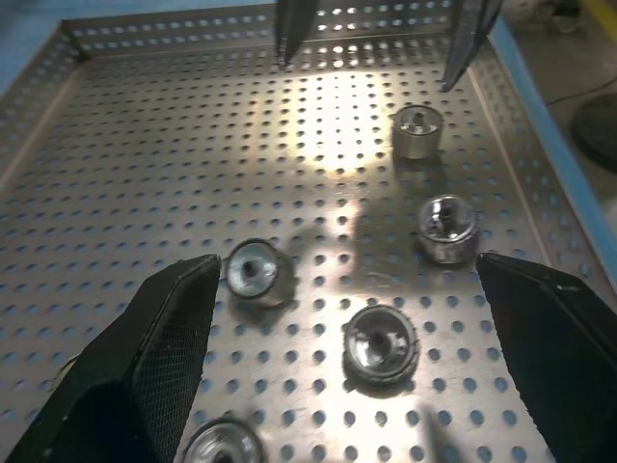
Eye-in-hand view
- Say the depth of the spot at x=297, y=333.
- Depth: 0.210 m.
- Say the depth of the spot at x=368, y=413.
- Depth: 0.183 m.
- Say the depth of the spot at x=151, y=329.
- Depth: 0.065 m.
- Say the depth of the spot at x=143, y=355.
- Depth: 0.061 m.
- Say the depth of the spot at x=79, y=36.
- Depth: 0.388 m.
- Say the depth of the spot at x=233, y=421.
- Depth: 0.184 m.
